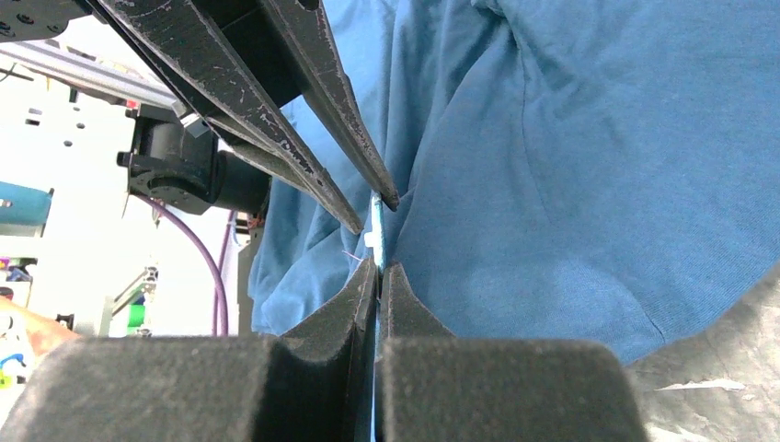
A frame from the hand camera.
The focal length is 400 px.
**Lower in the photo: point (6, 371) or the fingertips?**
point (6, 371)

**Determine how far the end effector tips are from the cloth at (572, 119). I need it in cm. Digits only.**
14.1

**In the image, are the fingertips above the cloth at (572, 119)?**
no

